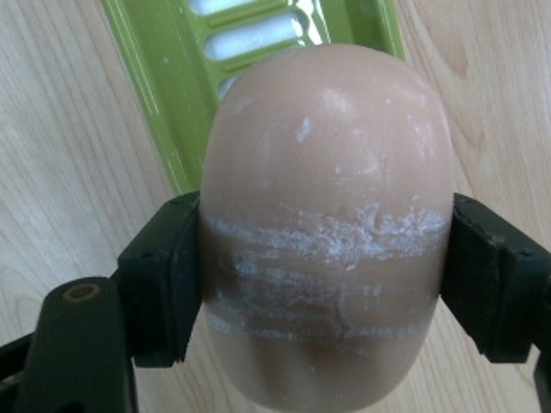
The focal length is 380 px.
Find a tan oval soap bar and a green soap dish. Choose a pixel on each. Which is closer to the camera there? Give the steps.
Tan oval soap bar: pixel (326, 205), depth ≈ 6.1 cm
Green soap dish: pixel (190, 40), depth ≈ 13.5 cm
Compare the depths: 6.1 < 13.5
Closer to the camera: tan oval soap bar
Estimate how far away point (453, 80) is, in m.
0.169
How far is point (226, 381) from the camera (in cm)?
18.6
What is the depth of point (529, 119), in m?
0.176
